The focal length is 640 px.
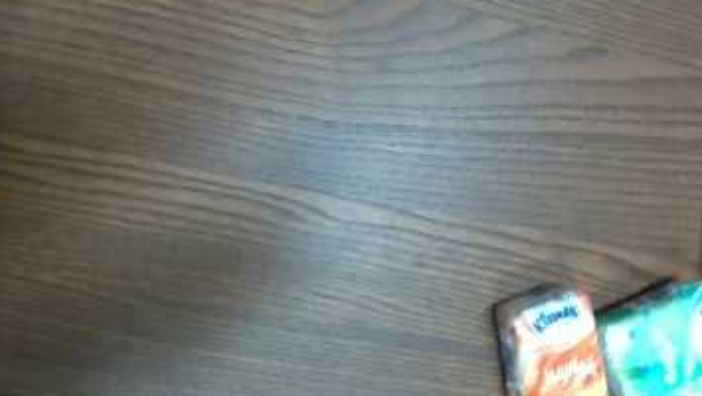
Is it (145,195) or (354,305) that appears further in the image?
(354,305)

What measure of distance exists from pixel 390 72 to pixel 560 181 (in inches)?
4.88

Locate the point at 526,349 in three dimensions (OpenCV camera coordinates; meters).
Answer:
(0.099, 0.085, 0.358)

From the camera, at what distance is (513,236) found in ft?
1.27

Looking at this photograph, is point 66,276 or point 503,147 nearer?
point 66,276

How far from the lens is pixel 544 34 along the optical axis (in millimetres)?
389

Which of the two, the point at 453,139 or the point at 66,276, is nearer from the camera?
the point at 66,276

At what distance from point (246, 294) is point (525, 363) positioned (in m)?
0.16

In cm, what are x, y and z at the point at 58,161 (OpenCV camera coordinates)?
(-15.3, -1.9, 33.7)

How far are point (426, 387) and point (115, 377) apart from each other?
0.17 meters

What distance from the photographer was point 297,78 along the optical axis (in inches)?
14.20

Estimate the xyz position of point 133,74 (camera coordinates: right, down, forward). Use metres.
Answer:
(-0.116, -0.066, 0.344)

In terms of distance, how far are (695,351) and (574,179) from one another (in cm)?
12.4

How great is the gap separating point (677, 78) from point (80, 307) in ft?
1.25

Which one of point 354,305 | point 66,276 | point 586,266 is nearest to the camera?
point 66,276

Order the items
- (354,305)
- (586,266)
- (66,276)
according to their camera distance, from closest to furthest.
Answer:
(66,276) < (354,305) < (586,266)

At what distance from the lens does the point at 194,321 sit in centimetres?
35.2

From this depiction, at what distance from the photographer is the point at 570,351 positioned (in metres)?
0.36

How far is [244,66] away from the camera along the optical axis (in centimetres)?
35.5

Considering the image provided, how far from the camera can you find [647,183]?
40.3 cm

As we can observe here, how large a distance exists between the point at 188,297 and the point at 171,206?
1.99 inches

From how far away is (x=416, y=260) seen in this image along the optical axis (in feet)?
1.23

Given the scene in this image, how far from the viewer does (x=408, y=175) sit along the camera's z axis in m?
0.37
